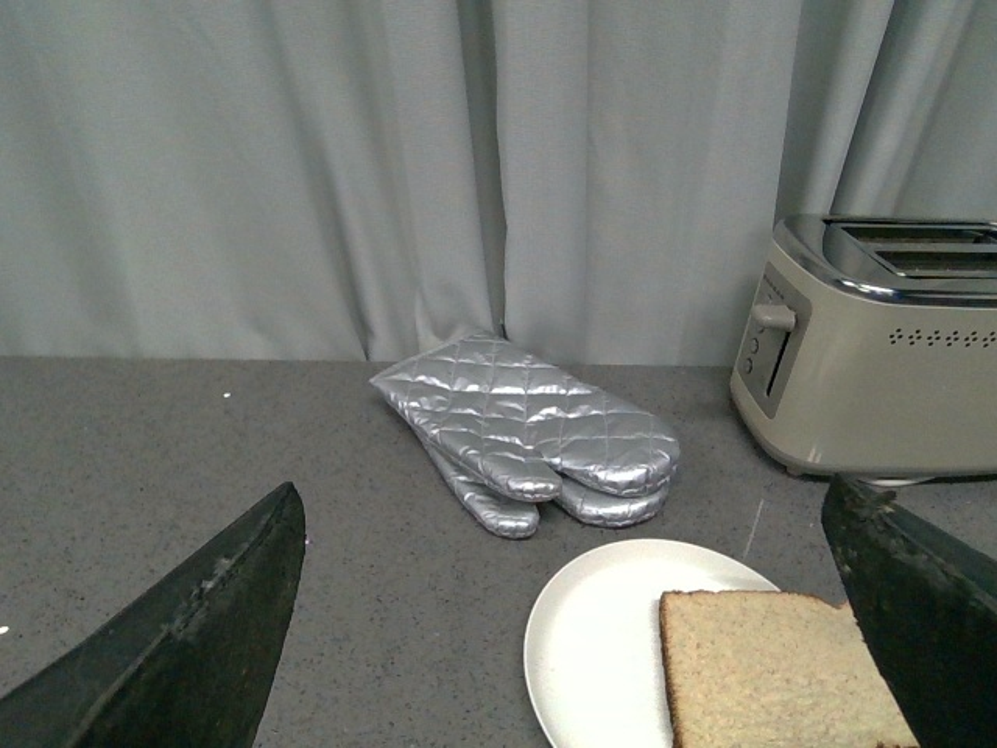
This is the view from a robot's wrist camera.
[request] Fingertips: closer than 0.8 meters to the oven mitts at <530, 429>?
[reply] Yes
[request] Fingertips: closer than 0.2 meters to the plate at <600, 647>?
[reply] No
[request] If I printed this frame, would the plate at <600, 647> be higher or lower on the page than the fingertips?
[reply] Lower
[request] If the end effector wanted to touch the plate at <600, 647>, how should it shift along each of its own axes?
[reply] Right: 0.056 meters, down: 0.281 meters, forward: 0.182 meters
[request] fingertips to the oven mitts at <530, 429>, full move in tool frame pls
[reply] Right: 0.019 meters, down: 0.240 meters, forward: 0.373 meters
